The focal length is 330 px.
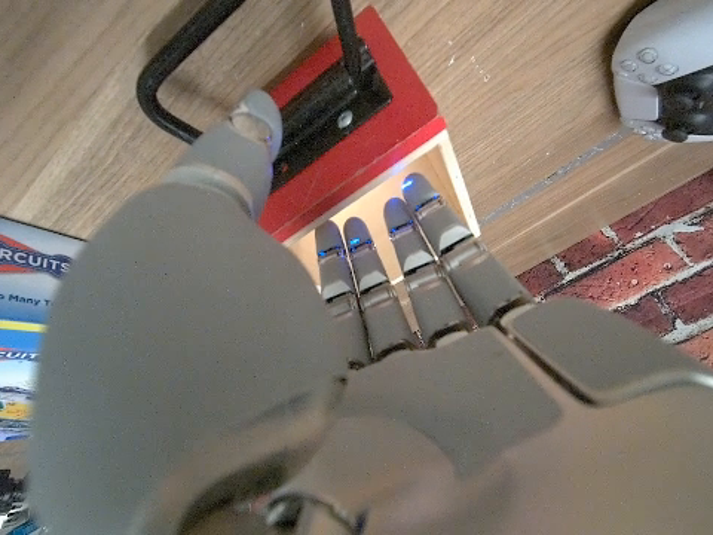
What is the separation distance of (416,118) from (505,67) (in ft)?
0.499

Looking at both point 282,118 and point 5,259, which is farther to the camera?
point 5,259

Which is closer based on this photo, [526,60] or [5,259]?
[5,259]

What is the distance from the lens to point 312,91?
0.563 feet

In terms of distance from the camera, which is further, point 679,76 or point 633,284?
point 633,284

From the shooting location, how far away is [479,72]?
248mm

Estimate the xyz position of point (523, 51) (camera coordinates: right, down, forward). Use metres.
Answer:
(0.122, -0.145, 0.246)

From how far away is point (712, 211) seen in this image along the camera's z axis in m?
0.521

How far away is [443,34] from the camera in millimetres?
219

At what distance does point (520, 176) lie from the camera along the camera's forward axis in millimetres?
370

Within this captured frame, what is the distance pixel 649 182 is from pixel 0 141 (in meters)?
0.692

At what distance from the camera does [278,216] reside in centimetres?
17.2

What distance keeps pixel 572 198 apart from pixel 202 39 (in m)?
0.471

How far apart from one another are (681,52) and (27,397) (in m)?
0.531

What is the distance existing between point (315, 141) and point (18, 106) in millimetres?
152

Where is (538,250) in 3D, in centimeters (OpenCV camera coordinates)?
(30.6, -2.6, 56.0)

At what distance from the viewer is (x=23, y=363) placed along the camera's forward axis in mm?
225

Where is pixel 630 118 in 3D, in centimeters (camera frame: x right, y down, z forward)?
(25.1, -12.5, 30.9)

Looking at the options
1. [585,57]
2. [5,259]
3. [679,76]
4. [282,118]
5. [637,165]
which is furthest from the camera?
[637,165]

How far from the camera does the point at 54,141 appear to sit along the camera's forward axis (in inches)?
7.33

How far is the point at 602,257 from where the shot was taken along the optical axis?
569 mm

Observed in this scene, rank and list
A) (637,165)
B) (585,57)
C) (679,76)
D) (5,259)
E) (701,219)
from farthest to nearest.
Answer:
(701,219)
(637,165)
(585,57)
(679,76)
(5,259)

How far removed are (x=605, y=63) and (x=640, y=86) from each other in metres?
0.034
